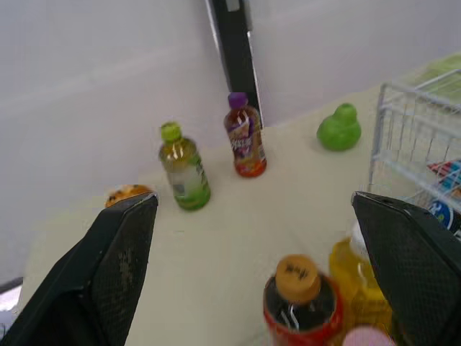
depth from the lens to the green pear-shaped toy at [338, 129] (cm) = 51.1
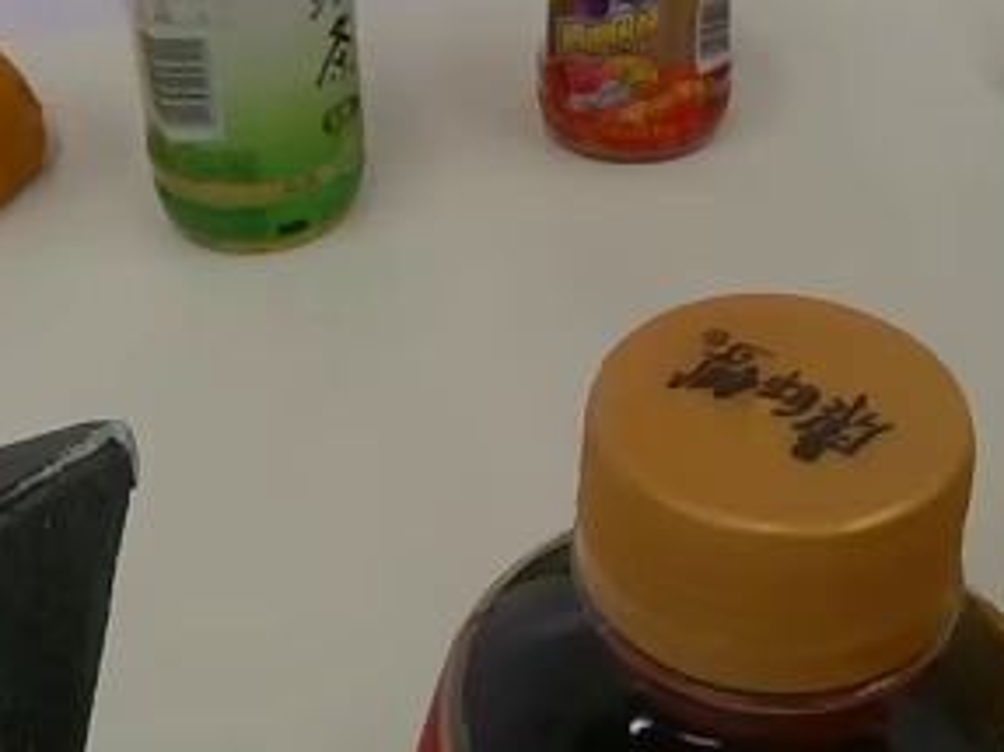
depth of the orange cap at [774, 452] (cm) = 10.0
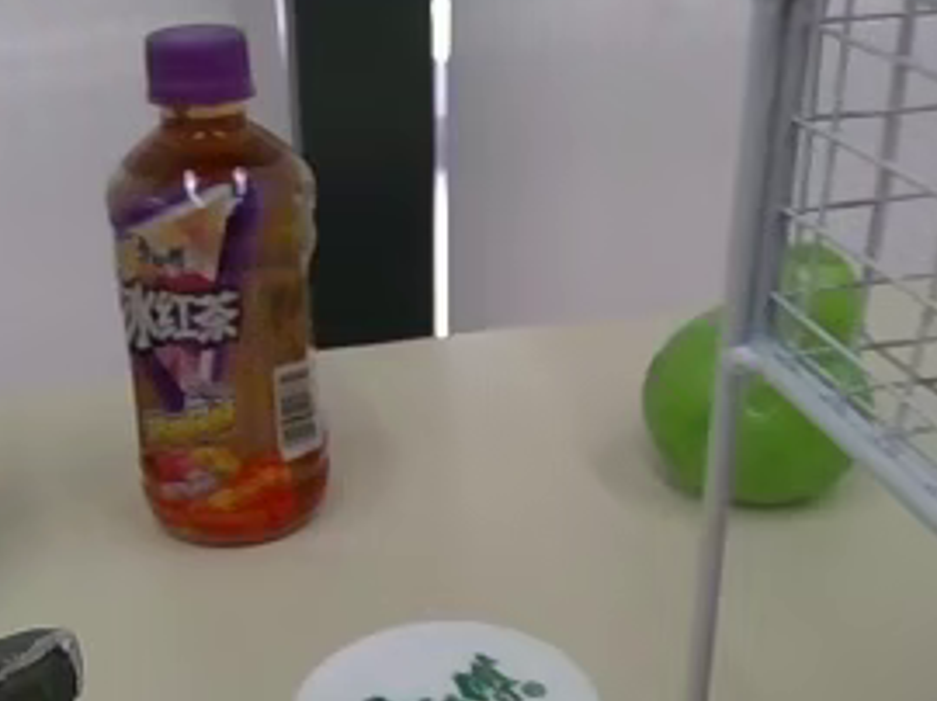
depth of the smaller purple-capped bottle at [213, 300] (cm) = 40.6
